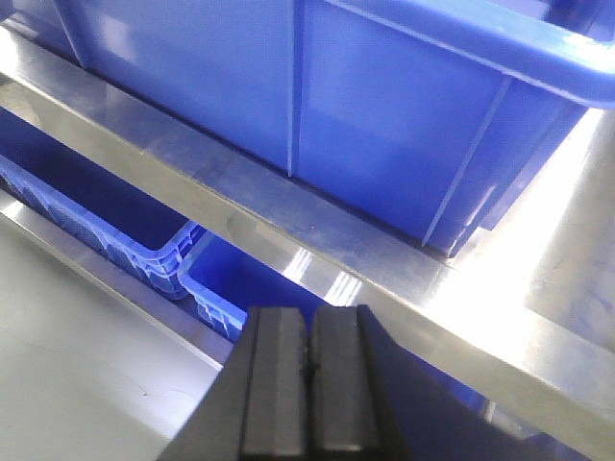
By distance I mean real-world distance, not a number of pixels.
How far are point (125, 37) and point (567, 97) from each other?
27.3 cm

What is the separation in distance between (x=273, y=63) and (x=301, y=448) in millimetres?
221

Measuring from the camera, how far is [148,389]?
42.77 inches

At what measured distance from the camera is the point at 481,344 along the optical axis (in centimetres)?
26.2

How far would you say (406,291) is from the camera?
27.9cm

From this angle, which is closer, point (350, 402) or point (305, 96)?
point (350, 402)

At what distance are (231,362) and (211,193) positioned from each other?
224 mm

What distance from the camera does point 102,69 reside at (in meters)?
0.369

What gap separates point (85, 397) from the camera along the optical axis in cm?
107.3

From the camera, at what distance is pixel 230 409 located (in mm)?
82

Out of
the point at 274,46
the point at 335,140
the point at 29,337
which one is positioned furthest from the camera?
the point at 29,337

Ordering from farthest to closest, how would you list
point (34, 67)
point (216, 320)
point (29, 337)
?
point (29, 337) → point (216, 320) → point (34, 67)

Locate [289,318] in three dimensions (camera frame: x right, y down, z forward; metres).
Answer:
(-0.004, 0.023, 0.109)

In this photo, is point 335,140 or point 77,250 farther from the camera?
point 77,250

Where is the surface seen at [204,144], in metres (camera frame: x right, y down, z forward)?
(-0.071, -0.050, 0.330)

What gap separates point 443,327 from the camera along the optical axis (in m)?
0.268

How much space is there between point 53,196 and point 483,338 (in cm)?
69.0

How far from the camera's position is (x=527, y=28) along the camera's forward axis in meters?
0.179

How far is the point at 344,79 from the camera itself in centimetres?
24.3

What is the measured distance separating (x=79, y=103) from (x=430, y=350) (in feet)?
0.970

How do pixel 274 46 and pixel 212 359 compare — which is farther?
pixel 212 359

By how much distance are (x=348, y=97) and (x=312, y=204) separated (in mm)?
81

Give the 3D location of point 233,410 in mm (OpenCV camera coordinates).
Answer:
(-13, 33, 82)
